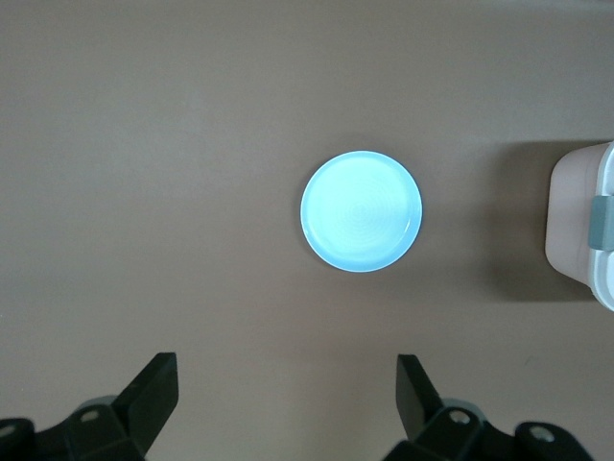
distance camera the blue plate
Measure in cm. Tell me briefly.
Answer: The depth is 58.1 centimetres.
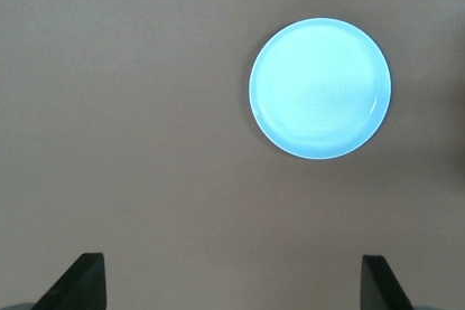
distance camera the blue plate
Measure in cm. Tell me briefly.
Answer: The depth is 58.1 centimetres.
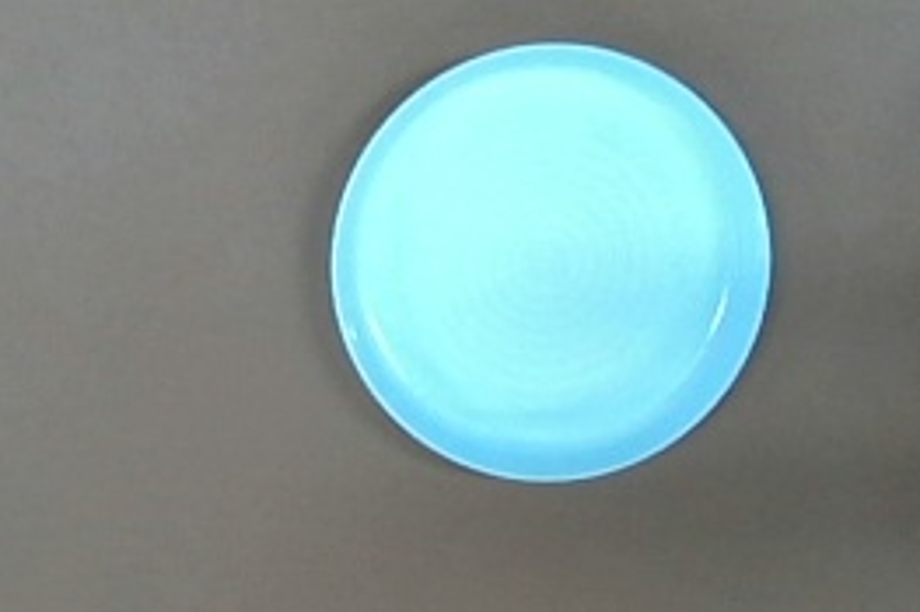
distance camera the blue plate
Measure in cm. Tell me briefly.
Answer: The depth is 58.3 centimetres.
